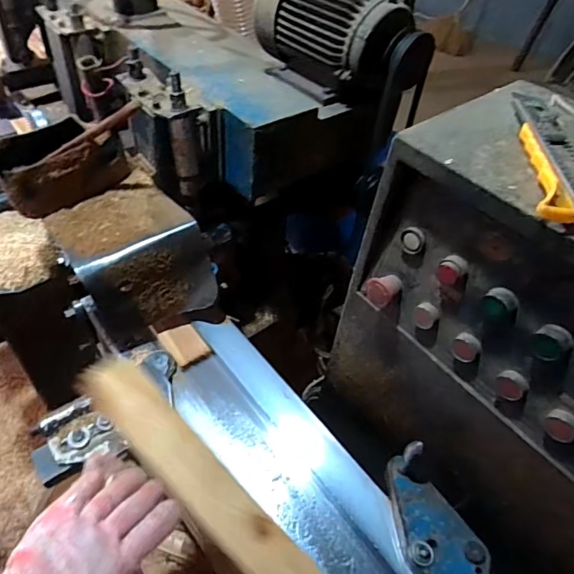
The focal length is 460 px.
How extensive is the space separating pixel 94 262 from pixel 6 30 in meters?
0.981

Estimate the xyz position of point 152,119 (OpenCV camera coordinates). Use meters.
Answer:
(-0.213, -0.264, 0.703)

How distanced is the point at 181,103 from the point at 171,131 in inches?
1.79

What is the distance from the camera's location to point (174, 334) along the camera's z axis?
79.6cm

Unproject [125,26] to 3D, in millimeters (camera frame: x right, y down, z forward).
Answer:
(-331, -531, 905)

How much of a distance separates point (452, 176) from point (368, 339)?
275 millimetres

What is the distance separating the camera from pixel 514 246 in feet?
1.426

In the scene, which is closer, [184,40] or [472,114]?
[472,114]

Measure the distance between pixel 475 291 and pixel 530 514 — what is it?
28.5 cm

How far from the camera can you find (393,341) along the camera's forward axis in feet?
2.015

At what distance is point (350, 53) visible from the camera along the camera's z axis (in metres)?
0.747

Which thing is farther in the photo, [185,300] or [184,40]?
[184,40]

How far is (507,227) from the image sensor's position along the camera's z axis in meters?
0.429

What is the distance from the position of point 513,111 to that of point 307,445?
501mm

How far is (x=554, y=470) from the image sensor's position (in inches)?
19.15

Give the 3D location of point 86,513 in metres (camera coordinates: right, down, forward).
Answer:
(-0.167, 0.188, 0.368)

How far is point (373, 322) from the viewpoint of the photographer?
0.627 metres

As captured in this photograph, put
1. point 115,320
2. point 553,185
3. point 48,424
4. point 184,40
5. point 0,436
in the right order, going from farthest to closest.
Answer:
point 0,436 > point 184,40 > point 115,320 > point 48,424 > point 553,185

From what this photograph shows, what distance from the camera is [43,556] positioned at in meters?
0.341

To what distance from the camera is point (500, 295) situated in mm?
467

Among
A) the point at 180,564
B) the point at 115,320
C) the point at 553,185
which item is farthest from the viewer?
the point at 180,564

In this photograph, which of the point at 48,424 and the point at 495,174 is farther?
the point at 48,424

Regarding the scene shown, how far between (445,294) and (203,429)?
409 millimetres
